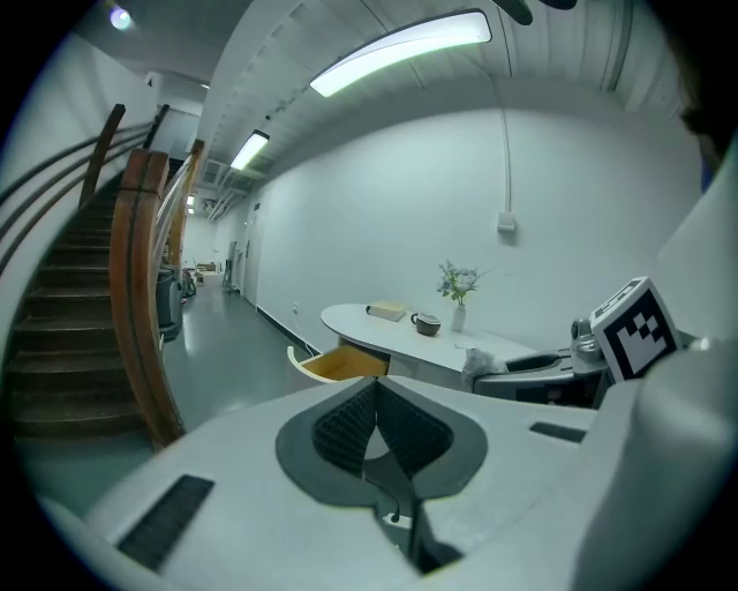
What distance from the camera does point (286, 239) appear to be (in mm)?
1912

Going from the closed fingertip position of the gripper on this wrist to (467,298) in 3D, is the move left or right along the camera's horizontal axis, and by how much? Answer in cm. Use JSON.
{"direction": "right", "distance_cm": 50.3}

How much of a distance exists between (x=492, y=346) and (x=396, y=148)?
142.3cm

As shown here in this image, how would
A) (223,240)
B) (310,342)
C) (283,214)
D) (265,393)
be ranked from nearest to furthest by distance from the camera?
(265,393) → (310,342) → (283,214) → (223,240)

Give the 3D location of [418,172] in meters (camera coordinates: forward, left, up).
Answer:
(0.996, -0.305, 0.798)

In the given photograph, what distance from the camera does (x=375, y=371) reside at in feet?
2.142

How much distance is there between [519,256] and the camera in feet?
2.314

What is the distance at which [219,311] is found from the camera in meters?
2.098

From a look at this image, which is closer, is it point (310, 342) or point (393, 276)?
point (393, 276)

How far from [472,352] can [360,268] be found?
116.3 cm

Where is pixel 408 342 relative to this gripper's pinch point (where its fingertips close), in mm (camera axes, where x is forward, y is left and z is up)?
(457, -116, -111)

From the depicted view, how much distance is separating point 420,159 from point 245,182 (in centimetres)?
373.3

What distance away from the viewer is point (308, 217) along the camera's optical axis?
166.3cm

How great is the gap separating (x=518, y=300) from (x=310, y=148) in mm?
2548

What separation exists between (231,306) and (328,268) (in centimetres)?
213.5

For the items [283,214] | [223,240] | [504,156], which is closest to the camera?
[504,156]

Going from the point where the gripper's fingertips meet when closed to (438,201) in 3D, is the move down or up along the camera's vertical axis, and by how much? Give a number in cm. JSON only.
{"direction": "up", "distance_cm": 60.3}

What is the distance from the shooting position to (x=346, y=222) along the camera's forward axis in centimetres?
135.4

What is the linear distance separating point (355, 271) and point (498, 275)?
36.84 inches

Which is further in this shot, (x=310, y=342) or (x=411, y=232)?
(x=310, y=342)

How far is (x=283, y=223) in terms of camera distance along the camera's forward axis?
1.989 m

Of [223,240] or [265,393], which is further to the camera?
[223,240]

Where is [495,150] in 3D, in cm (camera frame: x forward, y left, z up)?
(71.2, -71.8, 83.1)

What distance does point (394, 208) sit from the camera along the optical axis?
3.611 feet

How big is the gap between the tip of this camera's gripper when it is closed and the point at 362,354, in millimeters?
622

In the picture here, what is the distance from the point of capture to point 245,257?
113.50 inches

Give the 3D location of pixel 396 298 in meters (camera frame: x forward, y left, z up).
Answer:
(1.112, -0.157, -0.032)
